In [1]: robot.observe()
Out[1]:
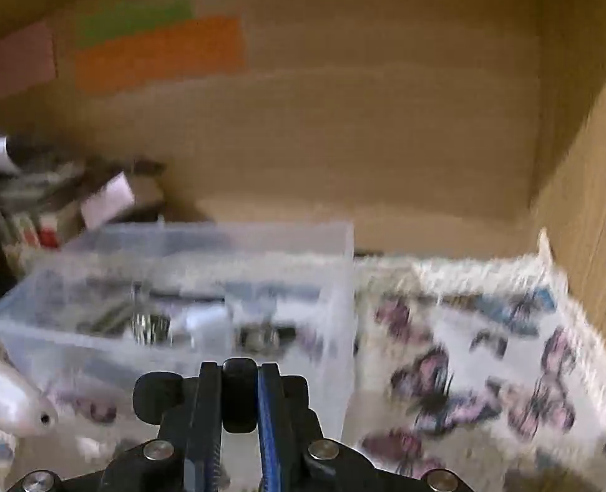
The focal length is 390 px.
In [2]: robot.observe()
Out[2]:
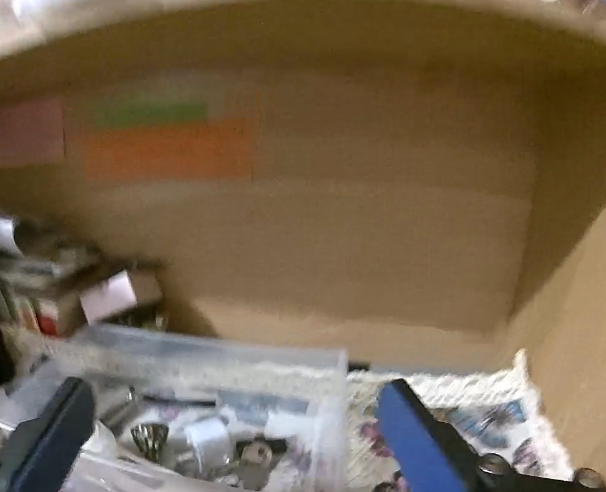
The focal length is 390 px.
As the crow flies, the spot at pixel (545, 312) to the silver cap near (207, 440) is 34.2 centimeters.
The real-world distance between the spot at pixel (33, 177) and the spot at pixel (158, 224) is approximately 19.9 centimeters.
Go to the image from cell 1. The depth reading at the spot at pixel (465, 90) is 35.3 centimeters.
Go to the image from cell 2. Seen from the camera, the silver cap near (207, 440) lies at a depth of 26.2 centimeters.
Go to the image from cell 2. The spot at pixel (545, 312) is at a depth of 33.6 centimeters.
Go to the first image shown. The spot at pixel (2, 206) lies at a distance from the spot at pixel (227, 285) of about 27.1 centimeters.
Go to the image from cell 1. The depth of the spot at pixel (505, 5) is 29.9 centimeters.
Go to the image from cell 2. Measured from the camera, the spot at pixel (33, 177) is 41.8 centimeters away.
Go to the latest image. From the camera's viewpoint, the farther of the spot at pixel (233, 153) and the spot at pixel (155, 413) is the spot at pixel (233, 153).
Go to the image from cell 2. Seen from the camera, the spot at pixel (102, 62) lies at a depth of 28.3 centimeters.
